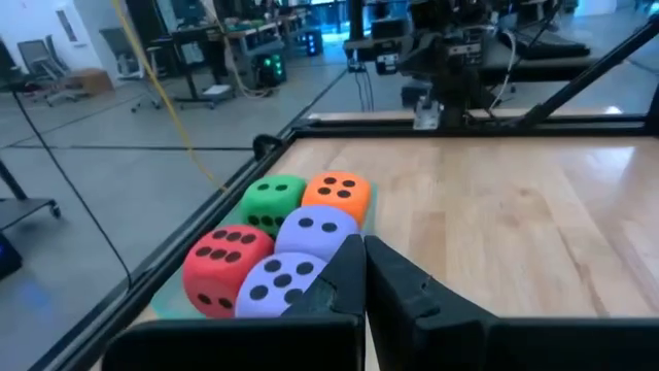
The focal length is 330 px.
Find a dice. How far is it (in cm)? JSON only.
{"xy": [222, 257], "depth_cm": 33.6}
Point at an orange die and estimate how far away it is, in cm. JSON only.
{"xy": [340, 190], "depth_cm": 41.8}
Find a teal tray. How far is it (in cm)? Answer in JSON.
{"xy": [172, 307], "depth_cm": 39.1}
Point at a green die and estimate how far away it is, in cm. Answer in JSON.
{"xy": [271, 200], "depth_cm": 41.7}
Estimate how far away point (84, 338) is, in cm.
35.0
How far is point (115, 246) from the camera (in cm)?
195.6
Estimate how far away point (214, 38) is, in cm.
394.7
